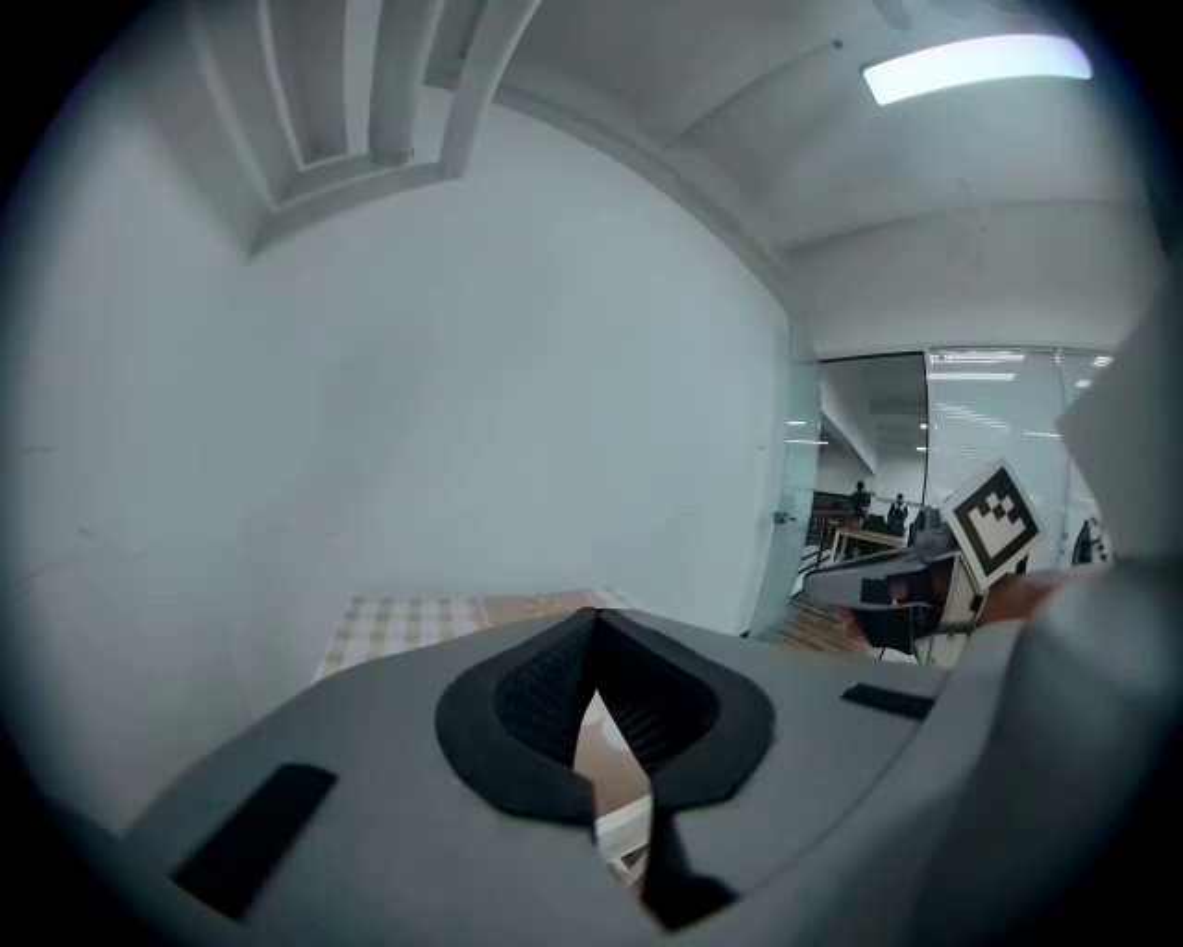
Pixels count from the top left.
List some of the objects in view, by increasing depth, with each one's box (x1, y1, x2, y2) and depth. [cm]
checkered tablecloth: [312, 588, 640, 683]; 44.7 cm
glass door: [750, 326, 821, 638]; 162.1 cm

